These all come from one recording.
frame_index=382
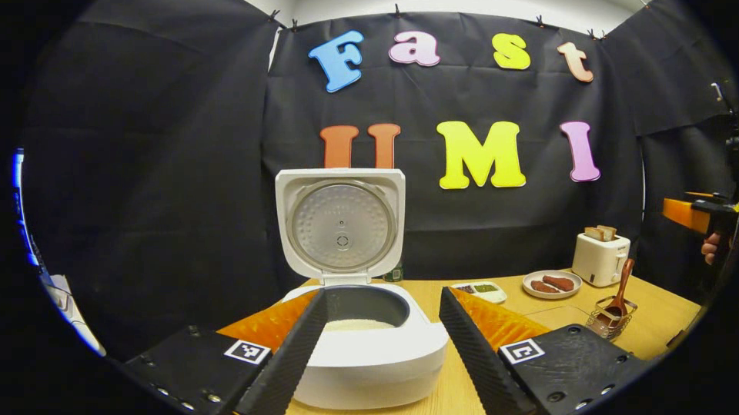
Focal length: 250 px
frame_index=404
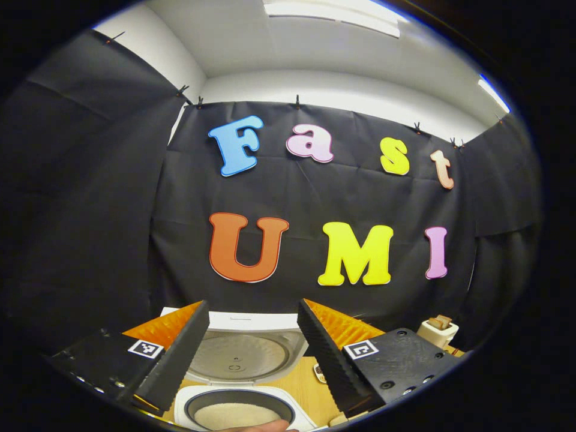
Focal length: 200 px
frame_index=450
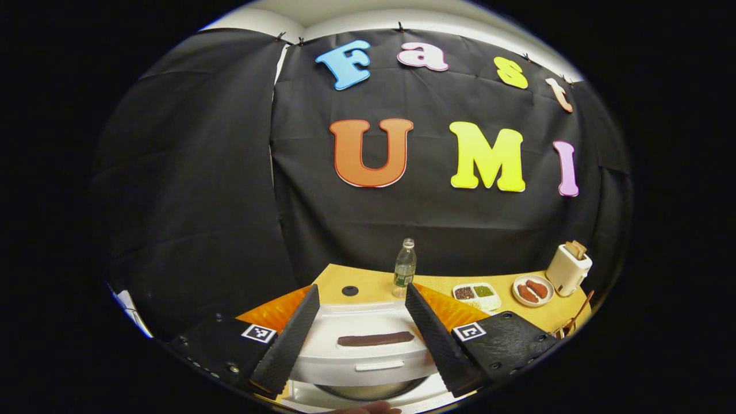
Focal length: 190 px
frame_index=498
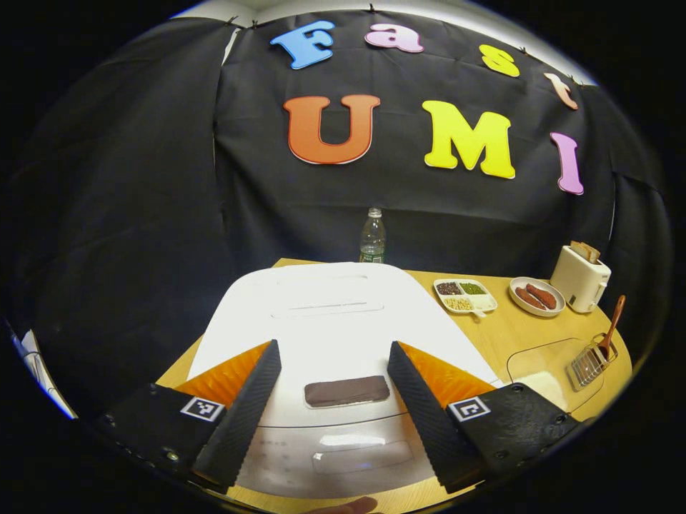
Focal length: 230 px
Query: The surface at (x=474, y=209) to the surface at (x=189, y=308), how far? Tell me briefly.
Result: approx 101.7 cm
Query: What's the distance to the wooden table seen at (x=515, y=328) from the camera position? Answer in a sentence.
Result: It's about 35.5 cm away.
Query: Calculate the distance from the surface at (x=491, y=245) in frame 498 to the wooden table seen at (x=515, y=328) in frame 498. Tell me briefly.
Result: About 41.1 cm apart.
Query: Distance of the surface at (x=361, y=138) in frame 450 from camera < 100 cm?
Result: Yes.
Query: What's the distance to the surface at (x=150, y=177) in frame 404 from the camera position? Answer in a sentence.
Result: The camera is 59.7 cm from the surface at (x=150, y=177) in frame 404.
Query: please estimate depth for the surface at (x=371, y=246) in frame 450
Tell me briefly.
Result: Close to 68.8 cm.
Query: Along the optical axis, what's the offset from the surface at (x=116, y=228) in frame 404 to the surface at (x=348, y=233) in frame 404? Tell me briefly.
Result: Around 26.4 cm deeper.
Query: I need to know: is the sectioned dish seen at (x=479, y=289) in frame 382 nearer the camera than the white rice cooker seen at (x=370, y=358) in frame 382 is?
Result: No.
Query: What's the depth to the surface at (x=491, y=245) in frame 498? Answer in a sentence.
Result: It's about 67.0 cm away.
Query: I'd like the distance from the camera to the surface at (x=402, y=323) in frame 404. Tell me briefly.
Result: Around 63.2 cm.
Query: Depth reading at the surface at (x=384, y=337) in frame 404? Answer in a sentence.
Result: The camera is 7.0 cm from the surface at (x=384, y=337) in frame 404.
